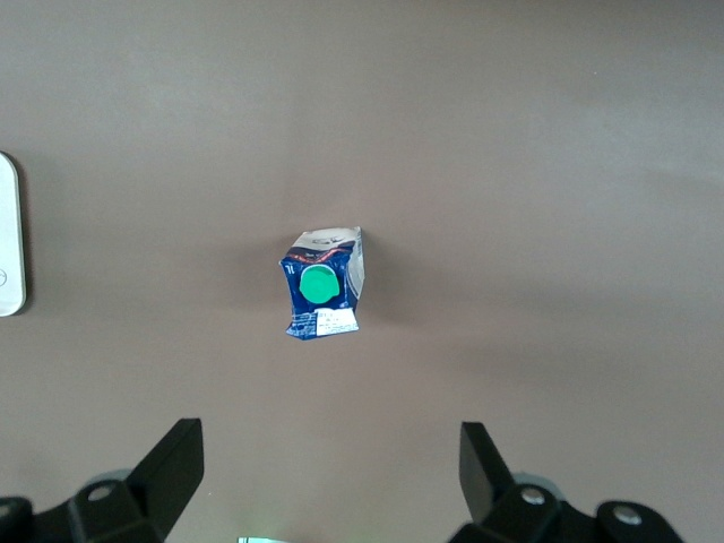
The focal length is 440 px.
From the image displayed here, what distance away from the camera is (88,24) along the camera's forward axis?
512 millimetres

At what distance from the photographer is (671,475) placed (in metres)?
0.646

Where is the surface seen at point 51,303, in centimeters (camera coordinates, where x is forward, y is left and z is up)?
(59.2, 42.8, -4.2)

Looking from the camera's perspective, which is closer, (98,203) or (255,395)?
(98,203)

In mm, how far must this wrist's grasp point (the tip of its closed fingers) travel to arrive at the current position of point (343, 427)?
496

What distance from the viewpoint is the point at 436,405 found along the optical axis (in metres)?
0.623

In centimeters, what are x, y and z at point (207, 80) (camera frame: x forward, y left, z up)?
(52.5, 19.0, 23.3)

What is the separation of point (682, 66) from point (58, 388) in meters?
0.922

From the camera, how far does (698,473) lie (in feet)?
2.114

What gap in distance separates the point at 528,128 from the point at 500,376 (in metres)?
0.331

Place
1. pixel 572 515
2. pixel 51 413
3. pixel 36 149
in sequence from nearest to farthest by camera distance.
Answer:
pixel 572 515
pixel 36 149
pixel 51 413

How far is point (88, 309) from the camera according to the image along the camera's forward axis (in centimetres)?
59.4

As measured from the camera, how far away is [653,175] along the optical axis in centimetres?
54.6

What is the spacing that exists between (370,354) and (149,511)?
1.633 feet

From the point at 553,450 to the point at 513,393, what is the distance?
0.380 ft

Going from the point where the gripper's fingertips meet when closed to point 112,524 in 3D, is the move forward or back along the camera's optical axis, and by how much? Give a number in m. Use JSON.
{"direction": "back", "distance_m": 0.068}

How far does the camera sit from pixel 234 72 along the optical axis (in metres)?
0.523

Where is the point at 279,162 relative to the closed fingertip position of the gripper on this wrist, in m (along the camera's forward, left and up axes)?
(0.383, 0.095, 0.198)

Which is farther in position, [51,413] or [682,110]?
[51,413]

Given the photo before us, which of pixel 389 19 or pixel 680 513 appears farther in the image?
pixel 680 513

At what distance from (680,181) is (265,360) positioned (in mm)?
590

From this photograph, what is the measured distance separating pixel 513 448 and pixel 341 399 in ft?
0.863

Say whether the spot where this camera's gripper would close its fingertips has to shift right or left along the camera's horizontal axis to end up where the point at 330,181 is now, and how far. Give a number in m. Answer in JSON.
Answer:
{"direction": "left", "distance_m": 0.032}

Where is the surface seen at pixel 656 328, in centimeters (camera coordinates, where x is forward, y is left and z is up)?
(59.3, -39.9, -7.6)

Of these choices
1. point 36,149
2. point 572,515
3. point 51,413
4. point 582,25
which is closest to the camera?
point 572,515

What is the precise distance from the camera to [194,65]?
522mm

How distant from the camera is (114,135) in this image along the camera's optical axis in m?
0.541
